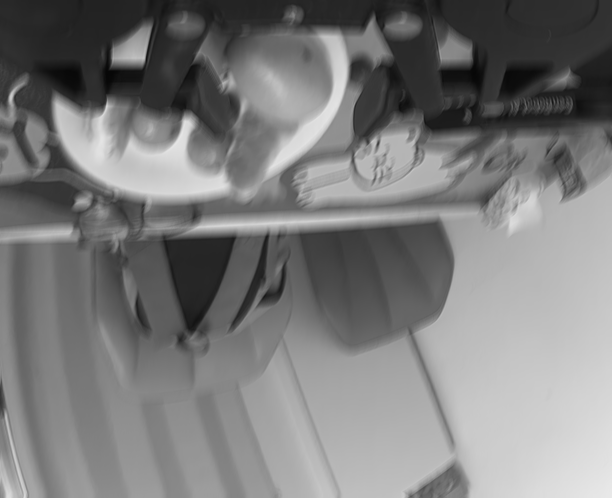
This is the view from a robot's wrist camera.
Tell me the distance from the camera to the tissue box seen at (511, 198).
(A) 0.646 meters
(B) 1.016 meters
(A) 0.646 meters
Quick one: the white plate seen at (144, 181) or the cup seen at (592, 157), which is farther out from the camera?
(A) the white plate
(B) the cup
(B) the cup
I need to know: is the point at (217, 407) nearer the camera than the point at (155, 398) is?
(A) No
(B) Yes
(A) No
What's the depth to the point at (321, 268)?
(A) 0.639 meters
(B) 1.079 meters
(B) 1.079 meters
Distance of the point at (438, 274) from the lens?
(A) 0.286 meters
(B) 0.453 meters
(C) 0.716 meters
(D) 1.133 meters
(D) 1.133 meters
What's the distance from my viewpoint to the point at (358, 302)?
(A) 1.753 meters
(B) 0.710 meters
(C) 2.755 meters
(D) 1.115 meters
(D) 1.115 meters
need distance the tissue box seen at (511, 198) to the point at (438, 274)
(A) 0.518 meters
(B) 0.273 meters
(A) 0.518 meters
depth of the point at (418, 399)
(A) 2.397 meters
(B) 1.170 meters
(B) 1.170 meters
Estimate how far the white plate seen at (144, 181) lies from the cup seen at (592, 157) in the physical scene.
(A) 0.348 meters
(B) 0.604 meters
(B) 0.604 meters
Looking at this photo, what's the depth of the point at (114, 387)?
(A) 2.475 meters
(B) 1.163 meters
(B) 1.163 meters
